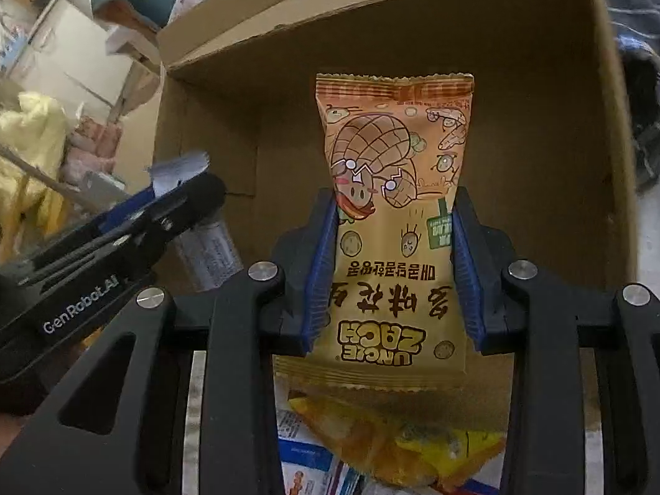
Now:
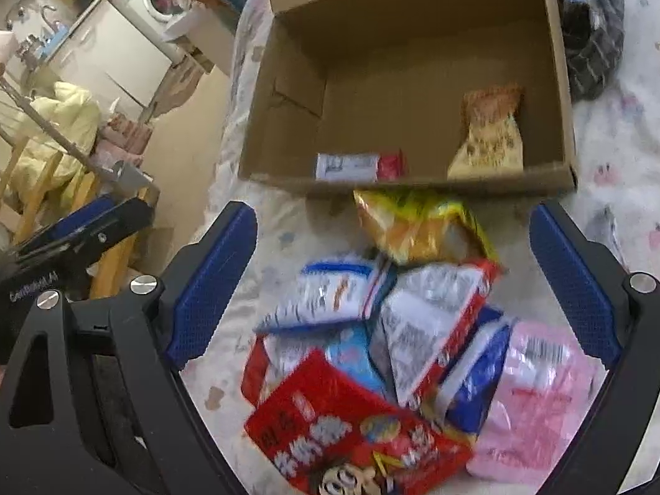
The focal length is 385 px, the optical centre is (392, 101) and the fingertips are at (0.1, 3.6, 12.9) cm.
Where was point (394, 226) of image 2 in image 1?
[351, 432]
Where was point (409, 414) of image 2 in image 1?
out of view
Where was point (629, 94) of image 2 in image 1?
out of view
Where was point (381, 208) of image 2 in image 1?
[328, 417]
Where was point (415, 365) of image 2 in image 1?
out of view
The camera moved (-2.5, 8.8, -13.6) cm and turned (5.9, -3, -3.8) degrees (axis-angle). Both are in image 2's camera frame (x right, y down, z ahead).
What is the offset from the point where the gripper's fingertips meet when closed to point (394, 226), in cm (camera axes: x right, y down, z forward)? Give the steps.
In image 1: (351, 432)
Lens distortion: too large to triangulate
Depth ≈ 25.3 cm
Right of the camera ≈ 0.1 cm
Down from the camera ≈ 8.5 cm
Offset = (right, down, depth) - fingertips = (0.1, 8.5, 25.3) - (0.1, 3.6, 12.9) = (0.0, 4.9, 12.4) cm
Between the fingers? no
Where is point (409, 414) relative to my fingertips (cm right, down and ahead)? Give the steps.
In image 1: out of view, so can't triangulate
Depth ≈ 16.1 cm
Right of the camera ≈ 0.9 cm
Down from the camera ≈ 17.4 cm
Offset = (right, down, depth) - fingertips = (0.9, 17.4, 16.1) - (0.1, 3.6, 12.9) = (0.8, 13.8, 3.2) cm
Between the fingers? no
